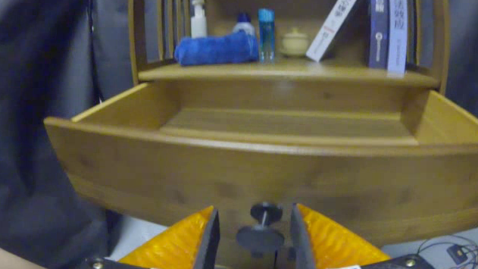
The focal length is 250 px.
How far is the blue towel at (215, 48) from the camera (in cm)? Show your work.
Real size: about 16.7 cm
Edge pixels: (175, 51), (258, 45)
Size in pixels = sqrt((258 - 175)^2 + (51 - 45)^2) = 83 px
Depth = focal length * real size / size in pixels = 250 * 16.7 / 83 = 50.3 cm
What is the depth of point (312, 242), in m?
0.100
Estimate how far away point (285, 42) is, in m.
0.588
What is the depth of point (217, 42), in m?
0.469
